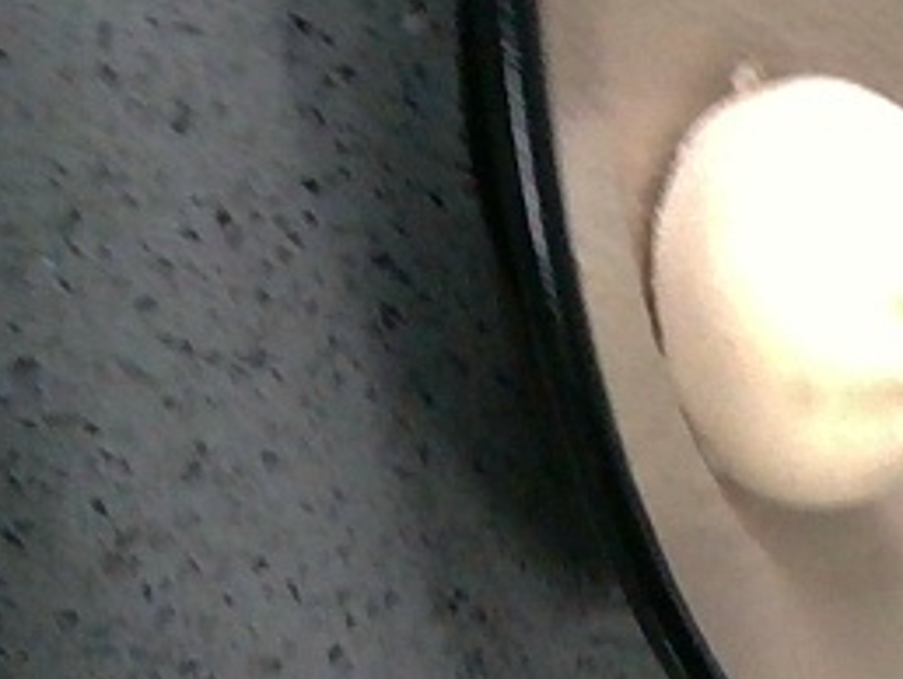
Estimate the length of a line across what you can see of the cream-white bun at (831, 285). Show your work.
True span ≈ 5.6 cm
Endpoints: (831, 78), (831, 505)
Span in the image = 505 − 78 = 427 px
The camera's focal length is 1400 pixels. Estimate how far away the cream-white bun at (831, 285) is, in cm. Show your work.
Distance = focal length × true span ÷ span in the image = 1400 × 5.6 ÷ 427 = 18.4 cm
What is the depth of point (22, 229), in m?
0.130
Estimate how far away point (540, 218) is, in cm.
11.9
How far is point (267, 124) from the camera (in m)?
0.156
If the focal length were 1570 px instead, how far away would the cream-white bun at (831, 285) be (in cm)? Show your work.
Distance = focal length × true span ÷ span in the image = 1570 × 5.6 ÷ 427 = 20.6 cm
